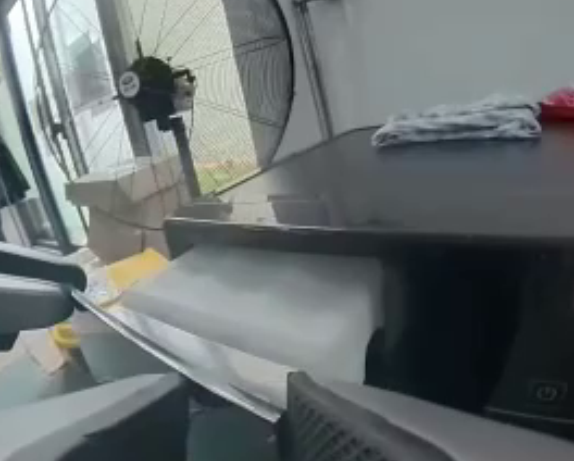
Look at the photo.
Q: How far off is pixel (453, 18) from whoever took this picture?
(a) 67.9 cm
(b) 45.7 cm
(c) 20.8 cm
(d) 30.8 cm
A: a
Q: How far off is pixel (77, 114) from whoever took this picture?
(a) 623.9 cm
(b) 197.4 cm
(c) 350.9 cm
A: b
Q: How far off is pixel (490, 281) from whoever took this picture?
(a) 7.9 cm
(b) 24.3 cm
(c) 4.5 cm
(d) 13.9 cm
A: d
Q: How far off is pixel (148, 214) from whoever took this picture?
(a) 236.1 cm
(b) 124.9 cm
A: b
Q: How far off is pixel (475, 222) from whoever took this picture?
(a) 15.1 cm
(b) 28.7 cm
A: a
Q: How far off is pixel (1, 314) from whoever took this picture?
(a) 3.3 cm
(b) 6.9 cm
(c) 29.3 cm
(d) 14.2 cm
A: d
